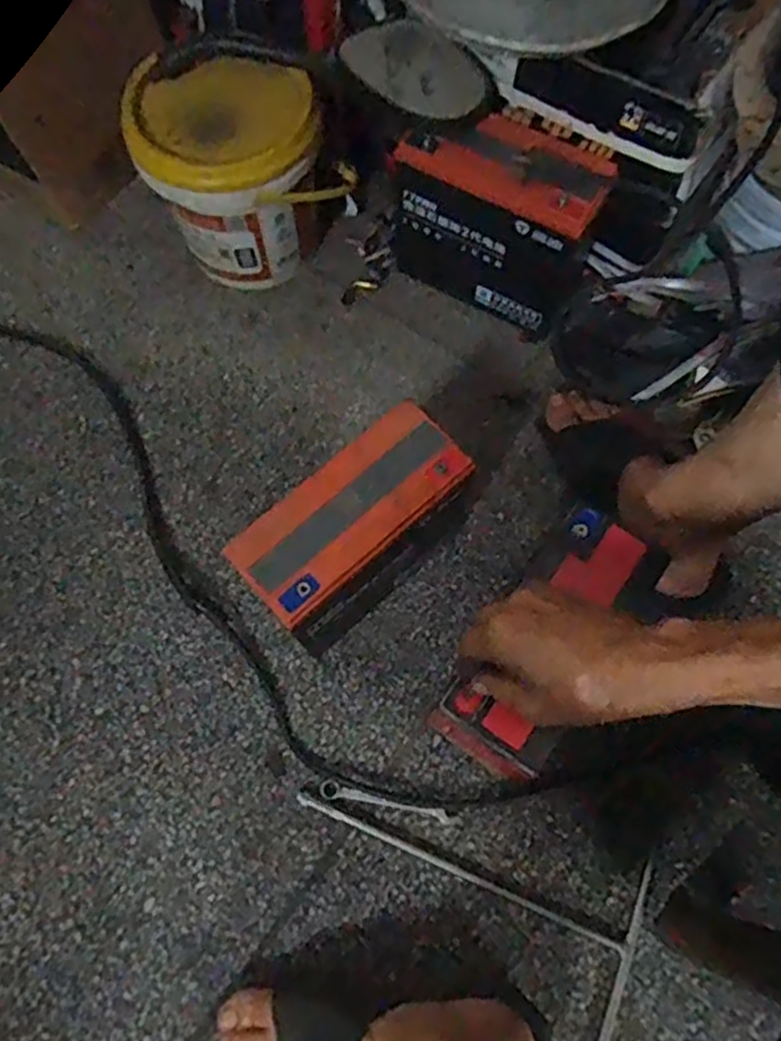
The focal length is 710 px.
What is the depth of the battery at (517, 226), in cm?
68.0
